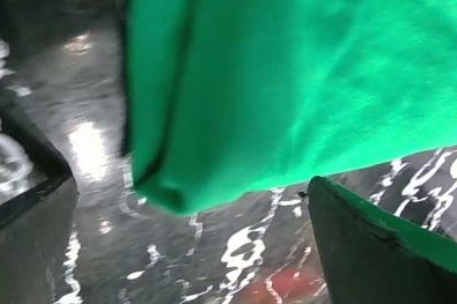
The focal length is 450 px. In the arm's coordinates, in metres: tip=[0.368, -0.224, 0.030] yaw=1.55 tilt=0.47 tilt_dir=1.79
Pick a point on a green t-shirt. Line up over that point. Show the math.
Green t-shirt: at (321, 14)
Spot straight below the gripper: (189, 180)
Gap right in the picture ≈ 0.036 m
Gap up in the picture ≈ 0.056 m
Picture right, in the arm's axes = (cos(yaw), sin(yaw)) = (cos(1.55), sin(1.55)) = (0.021, 1.000)
Picture up, in the arm's axes = (-sin(yaw), cos(yaw)) = (-1.000, 0.021)
Move = gap right × picture right + gap up × picture up = 0.036 × (0.021, 1.000) + 0.056 × (-1.000, 0.021) = (-0.055, 0.037) m
New position = tip + move = (0.368, -0.224) + (-0.055, 0.037) = (0.313, -0.187) m
Length of the move = √((-0.055)² + 0.037²) = 0.066 m
Lined up before the move (within 0.02 m)? 0.066 ≥ 0.02, so no
